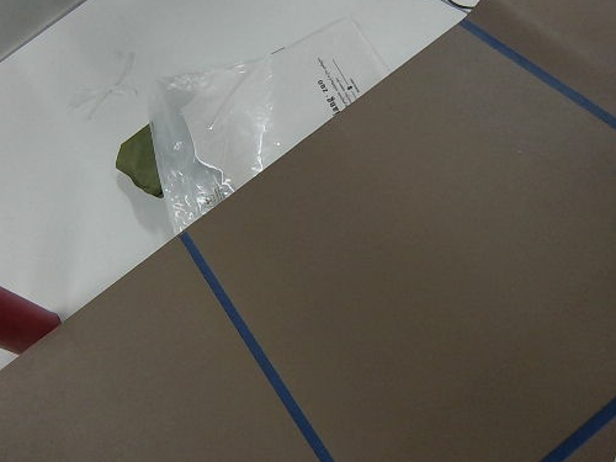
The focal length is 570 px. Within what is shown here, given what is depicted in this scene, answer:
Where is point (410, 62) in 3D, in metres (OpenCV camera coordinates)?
(0.118, -0.193, 0.653)

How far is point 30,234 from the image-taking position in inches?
33.67

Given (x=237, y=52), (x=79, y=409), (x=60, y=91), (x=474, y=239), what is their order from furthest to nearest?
(x=60, y=91)
(x=237, y=52)
(x=79, y=409)
(x=474, y=239)

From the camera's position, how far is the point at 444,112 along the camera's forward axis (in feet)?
1.989

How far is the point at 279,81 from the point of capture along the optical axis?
2.786 ft

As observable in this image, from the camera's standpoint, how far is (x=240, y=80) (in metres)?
0.864

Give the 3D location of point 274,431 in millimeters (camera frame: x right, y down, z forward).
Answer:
(-30, 177, 504)

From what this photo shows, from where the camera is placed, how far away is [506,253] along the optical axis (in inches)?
20.22

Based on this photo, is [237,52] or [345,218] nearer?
[345,218]

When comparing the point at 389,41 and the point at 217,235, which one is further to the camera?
the point at 389,41

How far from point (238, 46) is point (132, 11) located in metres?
0.264

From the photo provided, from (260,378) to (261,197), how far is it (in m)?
0.199

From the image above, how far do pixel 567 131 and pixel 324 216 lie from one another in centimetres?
25.4

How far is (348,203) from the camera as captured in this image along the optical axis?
0.591 m

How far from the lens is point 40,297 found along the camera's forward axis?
79.2 cm

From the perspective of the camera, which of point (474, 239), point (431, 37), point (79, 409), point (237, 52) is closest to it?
point (474, 239)

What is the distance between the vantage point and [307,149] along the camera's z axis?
641 millimetres

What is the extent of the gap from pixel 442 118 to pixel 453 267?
17.3 cm

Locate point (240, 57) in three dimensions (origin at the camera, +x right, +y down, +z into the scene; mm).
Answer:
(-104, -271, 900)

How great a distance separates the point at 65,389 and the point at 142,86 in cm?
52.5

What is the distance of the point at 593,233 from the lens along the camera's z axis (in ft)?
1.630

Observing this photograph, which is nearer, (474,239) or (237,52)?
(474,239)
